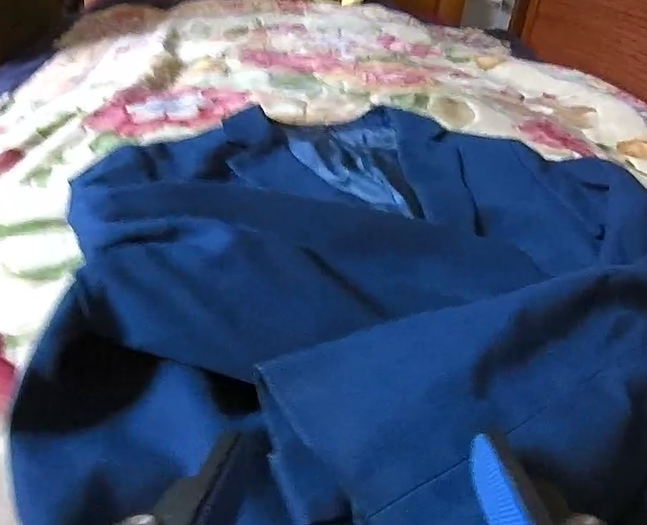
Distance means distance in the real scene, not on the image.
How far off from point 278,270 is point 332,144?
229 millimetres

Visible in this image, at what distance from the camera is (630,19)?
88.7 centimetres

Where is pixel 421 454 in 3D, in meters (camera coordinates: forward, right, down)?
(0.123, 0.030, 0.058)

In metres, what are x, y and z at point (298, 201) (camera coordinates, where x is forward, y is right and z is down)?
(0.258, -0.015, -0.036)

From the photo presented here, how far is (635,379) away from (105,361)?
229 millimetres

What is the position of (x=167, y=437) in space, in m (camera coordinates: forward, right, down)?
(0.155, -0.062, 0.066)

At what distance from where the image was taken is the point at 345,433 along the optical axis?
129 mm

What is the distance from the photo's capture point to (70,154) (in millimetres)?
381

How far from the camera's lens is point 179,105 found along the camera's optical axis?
500mm

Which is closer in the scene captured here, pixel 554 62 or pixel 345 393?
pixel 345 393

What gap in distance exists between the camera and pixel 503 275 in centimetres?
26.2

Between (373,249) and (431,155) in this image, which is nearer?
(373,249)

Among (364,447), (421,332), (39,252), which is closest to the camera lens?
(364,447)

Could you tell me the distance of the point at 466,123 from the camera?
538mm

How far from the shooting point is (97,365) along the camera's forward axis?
0.554 feet

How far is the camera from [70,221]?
23.6cm

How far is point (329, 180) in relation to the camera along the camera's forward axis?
34.5cm

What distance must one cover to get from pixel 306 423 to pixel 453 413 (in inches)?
1.89

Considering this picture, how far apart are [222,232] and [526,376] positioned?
5.64 inches

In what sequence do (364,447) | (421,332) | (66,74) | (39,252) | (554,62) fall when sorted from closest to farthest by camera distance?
(364,447) < (421,332) < (39,252) < (66,74) < (554,62)

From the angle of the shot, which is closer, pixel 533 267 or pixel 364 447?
pixel 364 447

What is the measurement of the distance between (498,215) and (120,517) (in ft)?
1.053

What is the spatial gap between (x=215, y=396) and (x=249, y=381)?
1.5 cm
